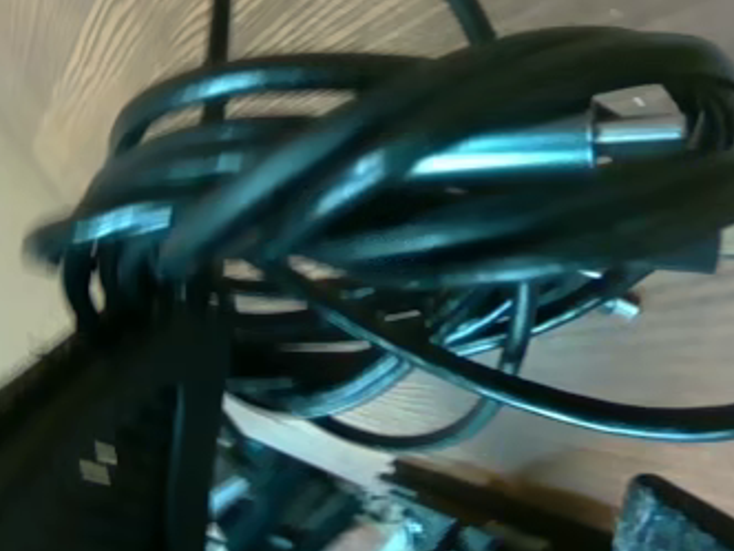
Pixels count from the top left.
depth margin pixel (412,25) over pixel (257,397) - 9.3 centimeters.
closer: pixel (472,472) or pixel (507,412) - Pixel (507,412).
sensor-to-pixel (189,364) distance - 12.8 centimeters.
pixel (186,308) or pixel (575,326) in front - Pixel (186,308).
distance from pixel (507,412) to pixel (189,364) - 25.9 centimeters.
